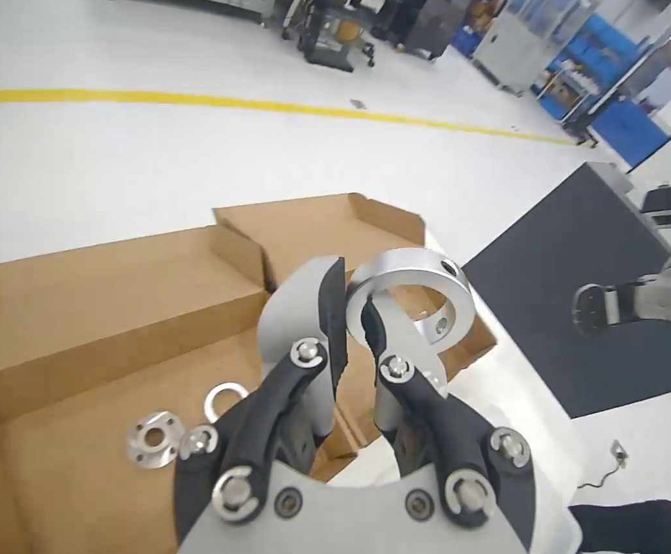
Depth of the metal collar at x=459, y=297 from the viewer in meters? 0.12 m
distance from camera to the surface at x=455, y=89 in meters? 4.02 m
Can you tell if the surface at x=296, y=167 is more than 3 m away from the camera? no
